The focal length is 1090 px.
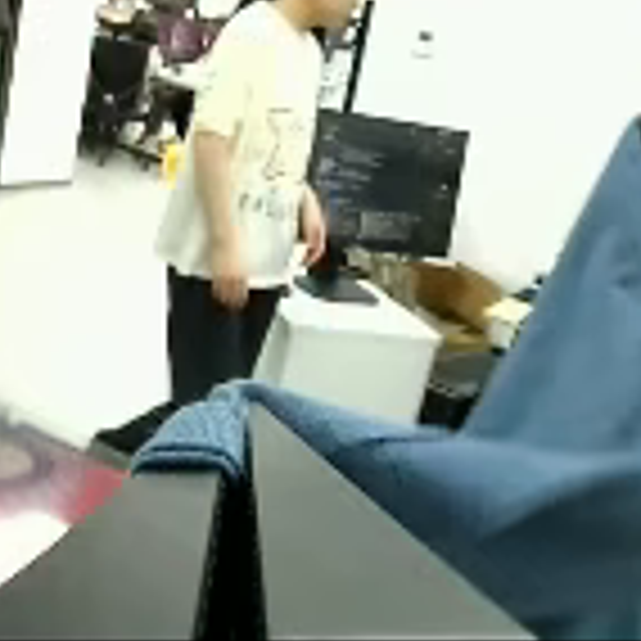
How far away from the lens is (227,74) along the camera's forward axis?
1.978 meters

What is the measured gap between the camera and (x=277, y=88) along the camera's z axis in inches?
79.85

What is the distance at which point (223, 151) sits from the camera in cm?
197.9

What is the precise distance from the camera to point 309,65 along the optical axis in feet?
6.882

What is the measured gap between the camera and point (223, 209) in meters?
2.002

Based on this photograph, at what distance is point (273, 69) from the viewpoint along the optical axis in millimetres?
2009

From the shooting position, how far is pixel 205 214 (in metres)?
2.021

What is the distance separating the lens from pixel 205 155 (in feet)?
6.493

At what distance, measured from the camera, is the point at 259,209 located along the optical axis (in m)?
2.124
